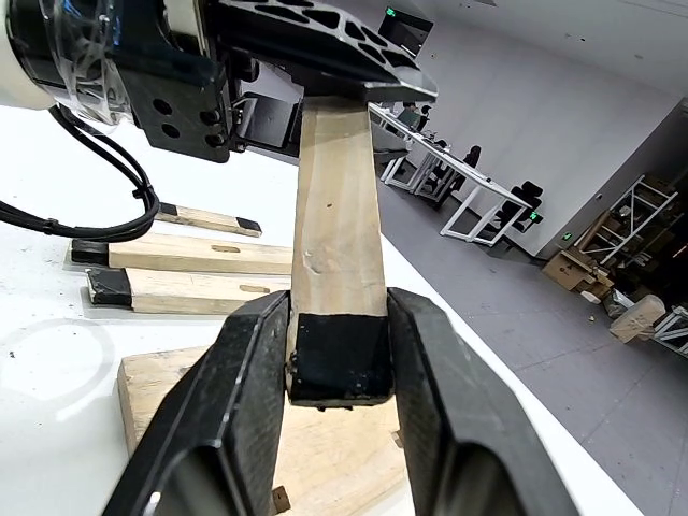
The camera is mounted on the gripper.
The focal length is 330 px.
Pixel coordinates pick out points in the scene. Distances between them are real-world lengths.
Q: How far is point (414, 323) to point (142, 54)? Tell me briefly.
A: Roughly 11.9 centimeters in a straight line.
Q: whats closer to the camera point (142, 54) or point (315, 477)
Tell me briefly.
A: Going with point (142, 54).
Q: Need to know the nearer one: point (117, 46) or point (414, 323). Tell me briefly.
A: Point (414, 323), it seems.
